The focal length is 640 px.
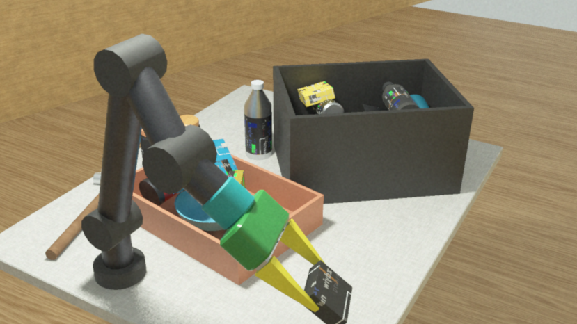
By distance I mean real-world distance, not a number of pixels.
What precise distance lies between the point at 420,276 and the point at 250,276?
0.325 metres

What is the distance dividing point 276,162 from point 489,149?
56.2 centimetres

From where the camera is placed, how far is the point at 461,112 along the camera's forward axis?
4.498ft

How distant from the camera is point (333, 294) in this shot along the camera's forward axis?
0.948 metres

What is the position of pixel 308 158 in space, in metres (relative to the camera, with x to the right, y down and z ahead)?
(0.044, -0.008, 1.374)

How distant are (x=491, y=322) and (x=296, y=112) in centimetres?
113.4

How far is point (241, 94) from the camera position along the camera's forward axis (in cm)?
196.5

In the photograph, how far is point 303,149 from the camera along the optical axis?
1362 millimetres

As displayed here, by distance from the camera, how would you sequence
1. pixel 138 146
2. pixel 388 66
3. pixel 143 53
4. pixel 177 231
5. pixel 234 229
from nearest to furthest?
pixel 234 229, pixel 143 53, pixel 138 146, pixel 177 231, pixel 388 66

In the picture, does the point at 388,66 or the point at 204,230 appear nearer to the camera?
the point at 204,230

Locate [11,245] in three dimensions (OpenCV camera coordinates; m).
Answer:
(-0.566, 0.171, 1.302)

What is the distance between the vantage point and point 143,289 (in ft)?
3.897

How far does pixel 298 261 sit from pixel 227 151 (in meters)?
0.314

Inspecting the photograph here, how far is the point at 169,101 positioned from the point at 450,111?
26.69 inches

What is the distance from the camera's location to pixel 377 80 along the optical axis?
1624mm

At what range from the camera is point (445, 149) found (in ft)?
4.637

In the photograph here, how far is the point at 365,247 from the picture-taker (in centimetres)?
130.3

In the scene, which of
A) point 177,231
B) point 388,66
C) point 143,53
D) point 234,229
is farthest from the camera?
point 388,66

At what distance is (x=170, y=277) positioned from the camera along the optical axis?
3.994 feet

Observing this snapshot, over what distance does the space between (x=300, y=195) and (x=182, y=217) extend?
254 mm

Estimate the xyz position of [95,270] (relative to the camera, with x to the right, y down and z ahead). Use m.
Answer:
(-0.358, 0.201, 1.184)

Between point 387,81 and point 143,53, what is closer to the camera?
point 143,53
